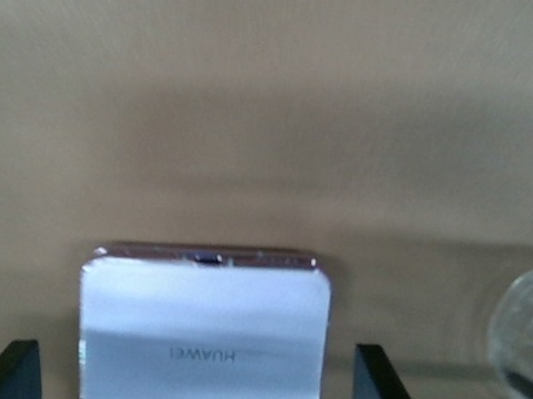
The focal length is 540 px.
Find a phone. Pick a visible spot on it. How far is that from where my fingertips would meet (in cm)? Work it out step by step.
Where the fingertips would meet: at (202, 356), depth ≈ 16.4 cm
Phone: at (201, 346), depth ≈ 16.6 cm
Ahead = object depth − fingertip depth = 16.6 − 16.4 = 0.2 cm
Right of the fingertips ≈ 0.0 cm
Down from the fingertips ≈ -0.2 cm
Total distance = √(ahead² + right² + down²) = √(0.2² + 0.0² + (-0.2)²) = 0.3 cm
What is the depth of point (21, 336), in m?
0.170
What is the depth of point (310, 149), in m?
0.163
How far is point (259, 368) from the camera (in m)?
0.169
